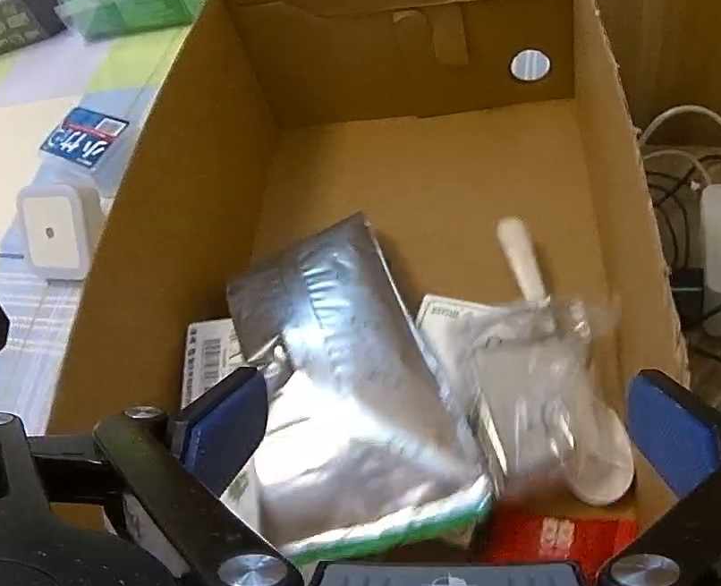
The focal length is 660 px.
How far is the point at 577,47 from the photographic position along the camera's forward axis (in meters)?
0.352

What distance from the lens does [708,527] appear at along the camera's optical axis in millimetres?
63

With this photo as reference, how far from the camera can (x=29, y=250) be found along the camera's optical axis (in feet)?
1.382

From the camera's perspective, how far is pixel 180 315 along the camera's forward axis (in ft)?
1.028

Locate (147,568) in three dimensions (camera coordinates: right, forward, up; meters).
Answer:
(-0.022, 0.061, -0.028)

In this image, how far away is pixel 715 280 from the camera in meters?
0.573

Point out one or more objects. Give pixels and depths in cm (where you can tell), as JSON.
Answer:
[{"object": "white spoon", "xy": [522, 262], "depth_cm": 33.5}, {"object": "clear plastic packet", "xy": [545, 378]}]

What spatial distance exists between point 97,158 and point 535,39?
306mm

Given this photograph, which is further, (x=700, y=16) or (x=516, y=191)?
(x=700, y=16)

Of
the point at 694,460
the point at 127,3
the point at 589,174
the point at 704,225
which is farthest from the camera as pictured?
the point at 704,225

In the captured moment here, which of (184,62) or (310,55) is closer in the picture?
(184,62)

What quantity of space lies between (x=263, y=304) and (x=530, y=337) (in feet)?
0.397

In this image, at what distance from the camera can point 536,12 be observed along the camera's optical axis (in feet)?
1.139

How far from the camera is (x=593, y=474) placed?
0.847 feet

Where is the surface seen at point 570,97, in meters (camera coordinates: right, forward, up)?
(0.133, 0.401, 0.124)

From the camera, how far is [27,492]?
0.233ft

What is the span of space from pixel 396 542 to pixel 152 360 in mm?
131

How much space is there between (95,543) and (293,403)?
0.200m
